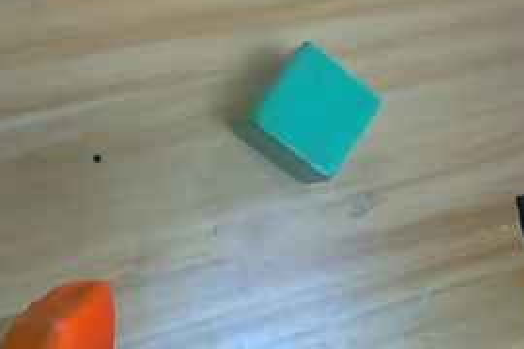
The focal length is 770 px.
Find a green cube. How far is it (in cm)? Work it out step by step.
Pixel: (315, 111)
Edges: (270, 85), (350, 150)
Apparent size = sqrt((350 - 270)^2 + (150 - 85)^2) = 103 px
Physical size: about 4.1 cm
Distance from the camera = focal length * physical size / apparent size = 770 * 4.1 / 103 = 30.7 cm
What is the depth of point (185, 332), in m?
0.334
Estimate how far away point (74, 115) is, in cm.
31.7
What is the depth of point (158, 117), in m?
0.326
